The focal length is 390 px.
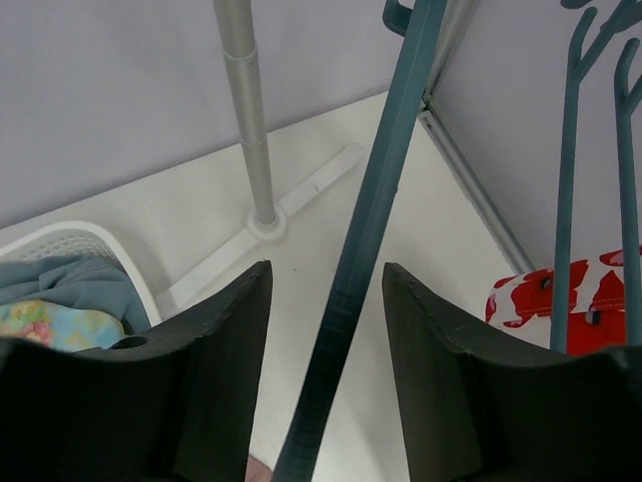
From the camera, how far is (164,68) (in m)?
0.475

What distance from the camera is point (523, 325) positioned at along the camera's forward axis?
0.944ft

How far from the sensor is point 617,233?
1.622 ft

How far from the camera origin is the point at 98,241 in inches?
20.04

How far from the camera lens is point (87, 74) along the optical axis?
43.8cm

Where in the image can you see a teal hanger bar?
(376, 192)

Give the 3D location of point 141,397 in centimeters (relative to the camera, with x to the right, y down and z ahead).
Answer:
(-2.5, 2.1, 5.5)

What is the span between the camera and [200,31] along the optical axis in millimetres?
453

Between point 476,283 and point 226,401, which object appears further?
point 476,283

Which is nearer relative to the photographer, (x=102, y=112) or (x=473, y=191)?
(x=102, y=112)

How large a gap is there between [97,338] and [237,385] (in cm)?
41.7

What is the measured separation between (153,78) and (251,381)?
1.538ft

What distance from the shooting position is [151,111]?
1.713 ft

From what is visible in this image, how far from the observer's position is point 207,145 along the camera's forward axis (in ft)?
2.070

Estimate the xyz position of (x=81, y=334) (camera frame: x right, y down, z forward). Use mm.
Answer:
(-267, 101, 443)

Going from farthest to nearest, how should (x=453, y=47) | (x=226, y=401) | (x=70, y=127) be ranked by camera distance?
(x=453, y=47), (x=70, y=127), (x=226, y=401)

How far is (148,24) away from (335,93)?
1.057 feet

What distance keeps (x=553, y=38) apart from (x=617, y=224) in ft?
0.794
